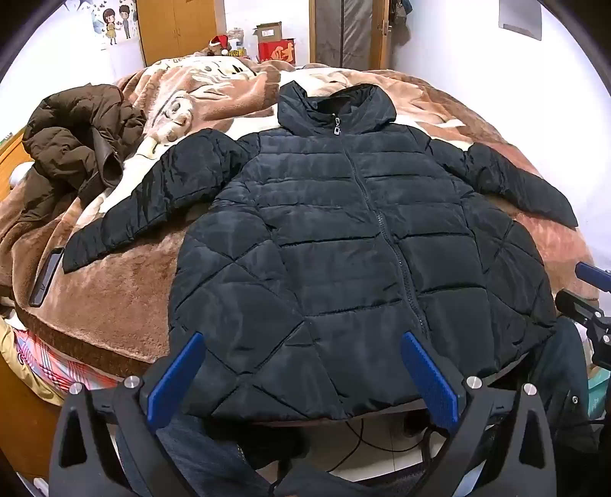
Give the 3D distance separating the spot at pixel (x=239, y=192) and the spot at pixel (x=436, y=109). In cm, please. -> About 78.2 centimetres, straight-line.
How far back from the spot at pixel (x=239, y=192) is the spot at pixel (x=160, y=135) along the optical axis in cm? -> That's about 17.1 centimetres.
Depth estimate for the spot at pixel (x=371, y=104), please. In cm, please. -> I'd say 45.3 centimetres.
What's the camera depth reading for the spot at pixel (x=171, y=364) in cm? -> The spot at pixel (x=171, y=364) sits about 7.8 centimetres away.
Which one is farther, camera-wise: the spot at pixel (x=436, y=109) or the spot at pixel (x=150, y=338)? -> The spot at pixel (x=436, y=109) is further away.
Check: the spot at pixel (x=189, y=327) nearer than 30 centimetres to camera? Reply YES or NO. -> YES
